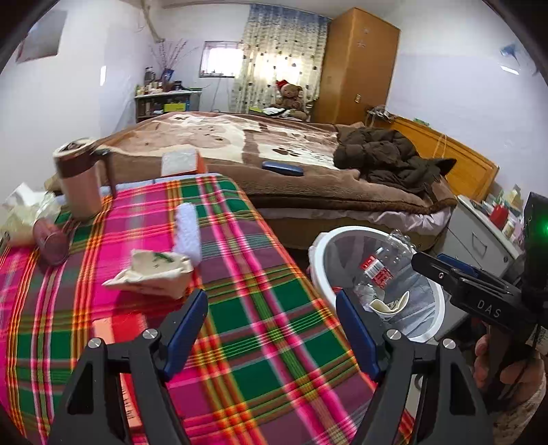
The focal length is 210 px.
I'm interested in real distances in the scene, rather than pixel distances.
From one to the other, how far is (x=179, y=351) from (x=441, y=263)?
0.630 feet

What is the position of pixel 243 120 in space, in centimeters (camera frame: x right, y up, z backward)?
(-20.3, 87.1, -140.6)

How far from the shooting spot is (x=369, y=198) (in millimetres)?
660

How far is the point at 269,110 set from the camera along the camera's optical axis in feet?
6.927

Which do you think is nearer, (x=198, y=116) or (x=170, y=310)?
(x=170, y=310)

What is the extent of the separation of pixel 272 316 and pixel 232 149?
30.14 inches

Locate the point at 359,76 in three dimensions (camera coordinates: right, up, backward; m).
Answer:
(0.853, 1.533, -1.456)

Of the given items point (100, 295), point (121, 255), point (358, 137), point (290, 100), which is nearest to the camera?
point (100, 295)

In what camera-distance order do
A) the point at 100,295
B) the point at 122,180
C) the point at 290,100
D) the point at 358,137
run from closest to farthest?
1. the point at 100,295
2. the point at 122,180
3. the point at 358,137
4. the point at 290,100

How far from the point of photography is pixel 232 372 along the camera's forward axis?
0.158m

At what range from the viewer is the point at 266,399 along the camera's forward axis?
0.465 feet

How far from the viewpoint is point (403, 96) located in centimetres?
133.1

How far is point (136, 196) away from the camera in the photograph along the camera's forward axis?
33.7 cm

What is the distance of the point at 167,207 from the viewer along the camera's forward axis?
33.3 cm

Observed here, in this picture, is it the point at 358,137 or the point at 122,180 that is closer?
the point at 122,180

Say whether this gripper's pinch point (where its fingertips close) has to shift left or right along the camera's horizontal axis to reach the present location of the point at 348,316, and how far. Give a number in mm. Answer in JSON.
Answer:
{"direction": "right", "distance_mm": 39}

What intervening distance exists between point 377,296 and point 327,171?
57.5cm

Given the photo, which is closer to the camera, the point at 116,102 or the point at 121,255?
the point at 121,255

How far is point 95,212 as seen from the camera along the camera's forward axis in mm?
280

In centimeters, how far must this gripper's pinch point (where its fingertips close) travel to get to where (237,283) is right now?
11.4

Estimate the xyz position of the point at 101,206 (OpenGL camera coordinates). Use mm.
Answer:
(-313, 57, -296)

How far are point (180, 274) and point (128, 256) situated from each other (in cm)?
11.6

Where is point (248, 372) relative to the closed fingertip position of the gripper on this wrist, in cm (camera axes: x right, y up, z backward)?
(-2.0, -8.7, -3.0)

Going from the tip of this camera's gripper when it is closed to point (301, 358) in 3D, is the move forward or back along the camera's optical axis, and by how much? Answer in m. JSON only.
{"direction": "forward", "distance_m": 0.046}

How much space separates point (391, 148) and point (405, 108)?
1.128m

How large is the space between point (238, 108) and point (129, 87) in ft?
4.443

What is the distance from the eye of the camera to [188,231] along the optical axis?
25.0 cm
